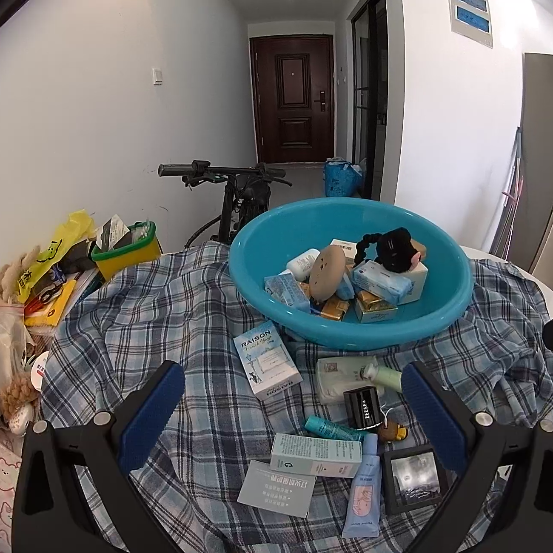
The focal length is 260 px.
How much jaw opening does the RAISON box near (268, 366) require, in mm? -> 55
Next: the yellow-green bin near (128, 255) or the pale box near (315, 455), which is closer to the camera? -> pale box
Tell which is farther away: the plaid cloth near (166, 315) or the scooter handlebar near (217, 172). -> scooter handlebar
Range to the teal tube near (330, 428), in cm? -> 23.7
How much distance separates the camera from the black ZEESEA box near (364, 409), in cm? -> 23.3
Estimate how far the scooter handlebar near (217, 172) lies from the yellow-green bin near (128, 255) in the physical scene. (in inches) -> 16.7
